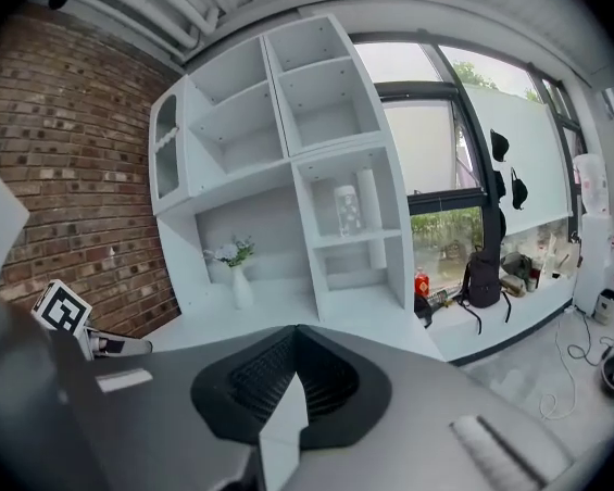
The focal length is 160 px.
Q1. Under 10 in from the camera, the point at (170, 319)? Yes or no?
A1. No

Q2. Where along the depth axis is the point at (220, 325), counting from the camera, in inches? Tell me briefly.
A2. The camera is separated from the point at (220, 325) by 21.7 in.

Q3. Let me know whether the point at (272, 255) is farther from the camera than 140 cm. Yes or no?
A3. No

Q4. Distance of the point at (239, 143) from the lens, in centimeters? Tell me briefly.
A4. The distance between the lens and the point at (239, 143) is 70.4 cm.

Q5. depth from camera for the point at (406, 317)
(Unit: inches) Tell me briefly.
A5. In camera coordinates, the point at (406, 317) has a depth of 16.4 in.

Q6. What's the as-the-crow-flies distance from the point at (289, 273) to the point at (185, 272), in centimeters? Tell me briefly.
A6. distance from the point at (289, 273) to the point at (185, 272) is roughly 55.3 cm

